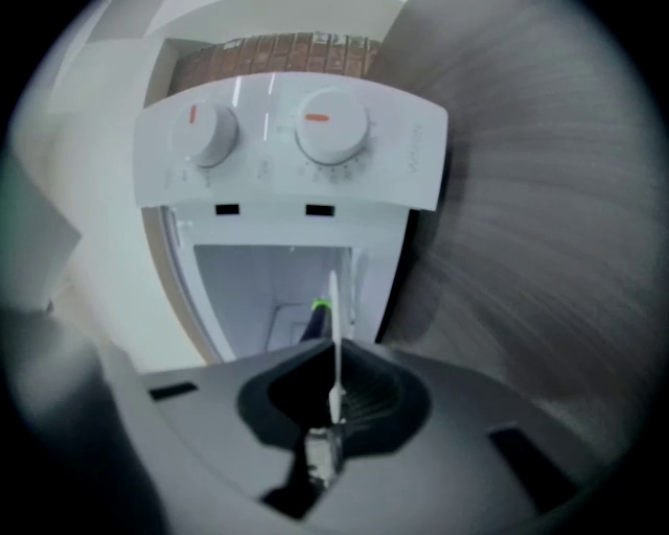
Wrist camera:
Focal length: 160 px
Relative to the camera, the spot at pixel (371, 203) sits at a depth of 13 cm.
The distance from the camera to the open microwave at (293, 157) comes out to 8 cm.
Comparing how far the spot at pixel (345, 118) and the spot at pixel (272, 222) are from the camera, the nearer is the spot at pixel (345, 118).
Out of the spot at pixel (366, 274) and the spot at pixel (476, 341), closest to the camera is the spot at pixel (476, 341).
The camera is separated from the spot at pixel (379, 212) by 13 cm.
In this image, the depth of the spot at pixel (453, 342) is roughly 10 cm.
